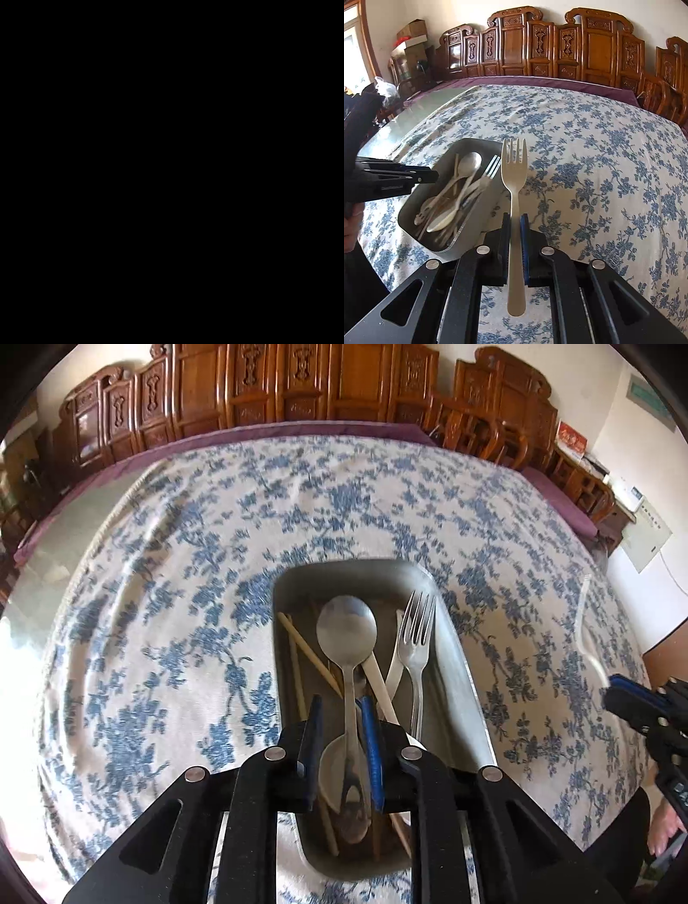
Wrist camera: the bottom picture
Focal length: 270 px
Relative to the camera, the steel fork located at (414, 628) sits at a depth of 19.6cm.
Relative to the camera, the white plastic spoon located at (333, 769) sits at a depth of 14.7cm.
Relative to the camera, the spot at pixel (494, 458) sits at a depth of 57.5cm.
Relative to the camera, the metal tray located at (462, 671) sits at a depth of 16.3cm.
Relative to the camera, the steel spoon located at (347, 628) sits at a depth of 18.6cm.
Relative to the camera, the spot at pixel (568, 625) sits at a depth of 26.4cm.
